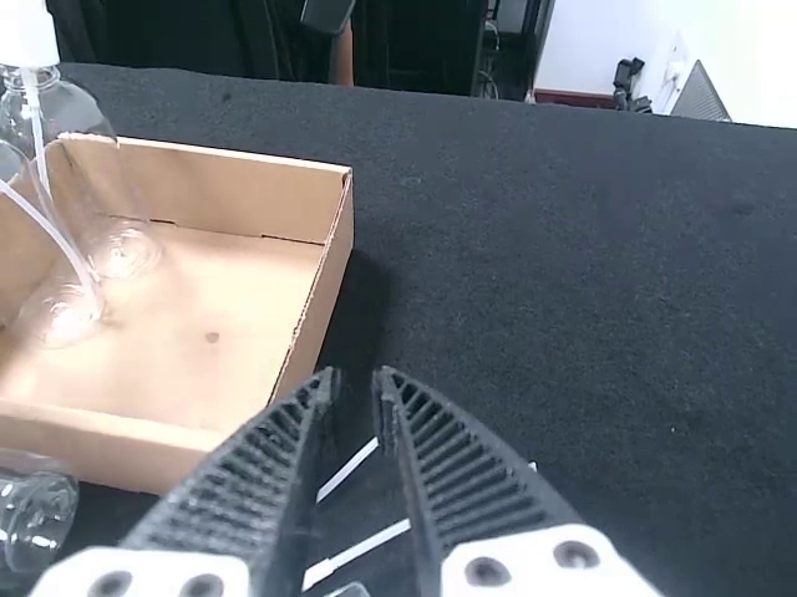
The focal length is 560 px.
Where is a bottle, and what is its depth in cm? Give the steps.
Location: (45, 111)
Edge pixels: (30, 158), (105, 118)
Size in pixels = √((105 − 30)² + (158 − 118)²) = 85 px
Real size ≈ 3.5 cm
Distance = focal length × real size / size in pixels = 560 × 3.5 / 85 = 23.1 cm
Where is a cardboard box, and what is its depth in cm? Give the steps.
Location: (212, 335)
Edge pixels: (115, 485), (220, 150)
Size in pixels = √((220 − 115)² + (485 − 150)²) = 351 px
Real size ≈ 15.4 cm
Distance = focal length × real size / size in pixels = 560 × 15.4 / 351 = 24.6 cm
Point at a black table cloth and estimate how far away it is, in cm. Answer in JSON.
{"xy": [579, 270], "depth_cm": 29.1}
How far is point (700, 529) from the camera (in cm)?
21.0
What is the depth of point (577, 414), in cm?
23.9
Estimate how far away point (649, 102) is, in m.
1.445
